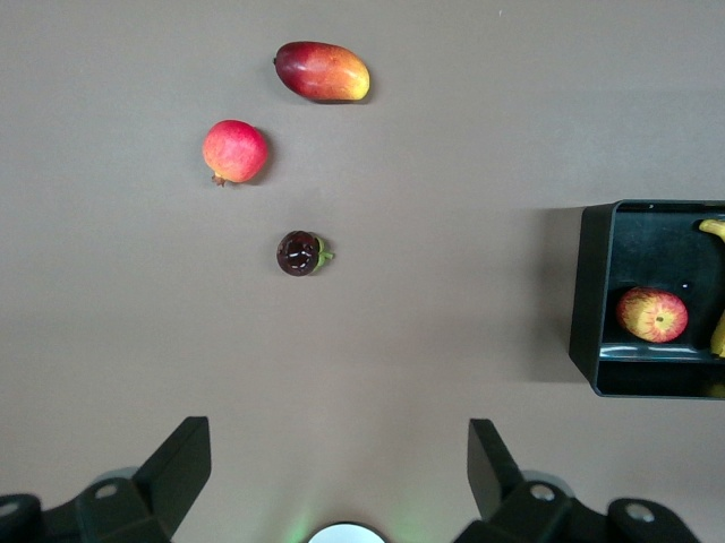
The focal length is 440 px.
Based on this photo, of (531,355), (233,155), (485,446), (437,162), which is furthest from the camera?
(531,355)

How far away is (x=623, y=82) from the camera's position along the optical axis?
566mm

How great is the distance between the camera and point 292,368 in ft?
2.17

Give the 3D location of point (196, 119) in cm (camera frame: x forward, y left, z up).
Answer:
(60.5, 23.5, 21.8)

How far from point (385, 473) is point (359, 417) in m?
0.10

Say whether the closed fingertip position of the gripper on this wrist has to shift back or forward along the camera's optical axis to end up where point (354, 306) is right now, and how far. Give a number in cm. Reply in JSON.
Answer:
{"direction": "forward", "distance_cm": 47.6}

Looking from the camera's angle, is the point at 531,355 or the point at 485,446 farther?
the point at 531,355

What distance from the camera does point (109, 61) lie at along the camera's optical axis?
597mm

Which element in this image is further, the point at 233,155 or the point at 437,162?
the point at 437,162

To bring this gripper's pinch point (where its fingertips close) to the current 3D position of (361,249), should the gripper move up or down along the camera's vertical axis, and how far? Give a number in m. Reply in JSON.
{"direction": "up", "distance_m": 0.100}

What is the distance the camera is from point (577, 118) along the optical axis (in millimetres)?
577

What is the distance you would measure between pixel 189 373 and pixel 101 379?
144 mm

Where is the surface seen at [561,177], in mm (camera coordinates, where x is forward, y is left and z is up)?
(593, -265, 135)

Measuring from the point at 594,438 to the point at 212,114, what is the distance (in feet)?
2.39

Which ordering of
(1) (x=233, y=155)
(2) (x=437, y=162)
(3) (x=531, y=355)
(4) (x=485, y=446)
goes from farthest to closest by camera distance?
(3) (x=531, y=355) > (2) (x=437, y=162) > (1) (x=233, y=155) > (4) (x=485, y=446)

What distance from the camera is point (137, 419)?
69.2 cm

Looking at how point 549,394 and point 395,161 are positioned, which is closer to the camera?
point 395,161

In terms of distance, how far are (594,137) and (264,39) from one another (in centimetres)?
45.9

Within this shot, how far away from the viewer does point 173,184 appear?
0.62 meters

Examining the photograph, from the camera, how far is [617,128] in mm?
577

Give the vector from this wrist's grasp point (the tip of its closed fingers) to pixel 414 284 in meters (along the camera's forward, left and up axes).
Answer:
(0.466, -0.079, 0.051)

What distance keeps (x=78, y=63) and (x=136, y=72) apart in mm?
82

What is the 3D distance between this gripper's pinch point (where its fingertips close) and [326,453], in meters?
0.56

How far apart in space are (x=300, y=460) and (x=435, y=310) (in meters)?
0.32

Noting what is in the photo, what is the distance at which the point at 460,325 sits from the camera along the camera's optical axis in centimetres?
63.7

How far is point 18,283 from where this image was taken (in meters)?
0.66

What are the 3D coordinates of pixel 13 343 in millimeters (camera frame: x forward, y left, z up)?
(679, 551, -105)
